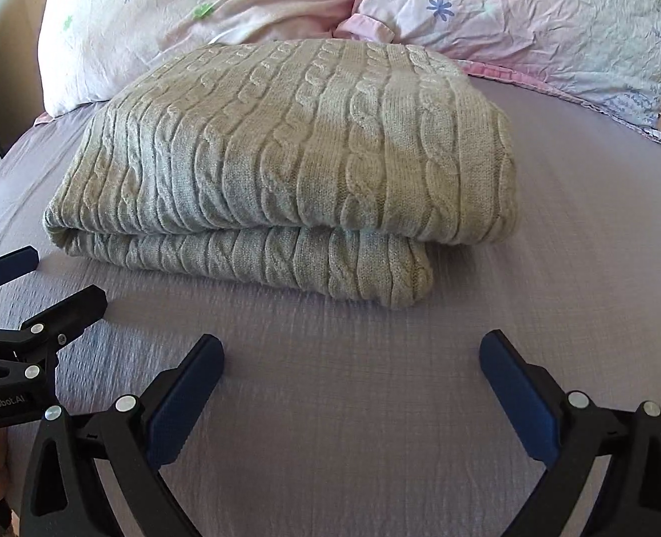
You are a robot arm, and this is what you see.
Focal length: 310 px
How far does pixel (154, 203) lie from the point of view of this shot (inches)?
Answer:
4.6 in.
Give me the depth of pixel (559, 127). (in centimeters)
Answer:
20.1 cm.
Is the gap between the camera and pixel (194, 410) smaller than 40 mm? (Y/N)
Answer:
N.
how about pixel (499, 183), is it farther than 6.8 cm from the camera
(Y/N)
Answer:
Y.
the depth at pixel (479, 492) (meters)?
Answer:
0.084 m.
